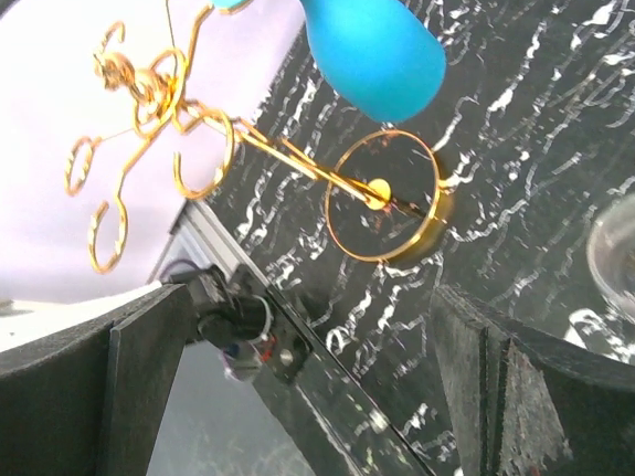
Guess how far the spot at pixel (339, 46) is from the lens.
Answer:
290 mm
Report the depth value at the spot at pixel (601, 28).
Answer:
394 mm
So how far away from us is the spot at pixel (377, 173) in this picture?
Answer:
512 mm
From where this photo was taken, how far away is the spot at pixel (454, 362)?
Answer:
123 mm
